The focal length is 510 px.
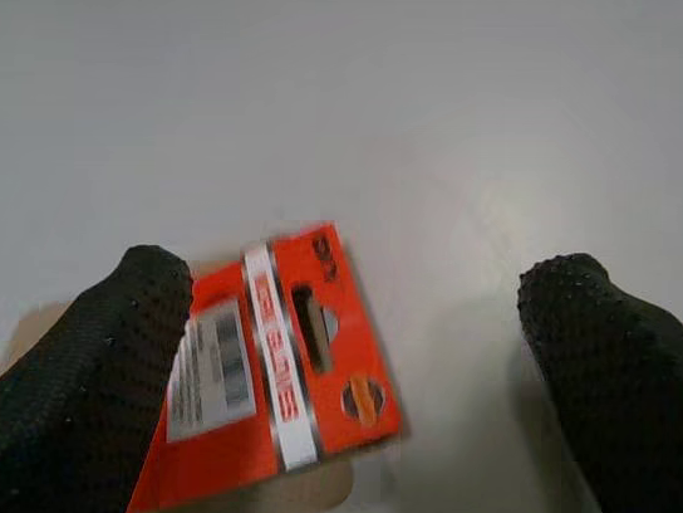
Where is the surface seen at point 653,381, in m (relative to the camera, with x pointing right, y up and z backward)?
(0.041, -0.016, -0.069)

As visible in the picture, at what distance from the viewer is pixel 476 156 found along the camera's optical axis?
155 millimetres

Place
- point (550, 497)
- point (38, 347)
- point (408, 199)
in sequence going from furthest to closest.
point (408, 199), point (550, 497), point (38, 347)

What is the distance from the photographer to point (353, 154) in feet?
0.545

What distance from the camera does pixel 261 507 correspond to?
0.368 ft

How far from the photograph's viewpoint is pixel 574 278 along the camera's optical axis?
89 mm

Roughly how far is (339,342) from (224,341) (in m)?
0.029

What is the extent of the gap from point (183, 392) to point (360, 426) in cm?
4.3

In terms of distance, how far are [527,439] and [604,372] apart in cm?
3.7

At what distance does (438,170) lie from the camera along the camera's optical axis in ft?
0.507

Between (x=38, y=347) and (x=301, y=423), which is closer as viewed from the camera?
(x=38, y=347)

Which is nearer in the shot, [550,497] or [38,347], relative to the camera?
[38,347]

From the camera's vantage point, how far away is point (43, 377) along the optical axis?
6.1 centimetres

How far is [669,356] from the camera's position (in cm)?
6.6

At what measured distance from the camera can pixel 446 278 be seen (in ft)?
0.440

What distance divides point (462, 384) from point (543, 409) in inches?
0.68

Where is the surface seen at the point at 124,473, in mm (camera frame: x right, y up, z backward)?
(-30, -30, -70)

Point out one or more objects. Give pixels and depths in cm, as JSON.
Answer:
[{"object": "orange packaging card", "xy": [276, 372], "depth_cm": 11.6}]
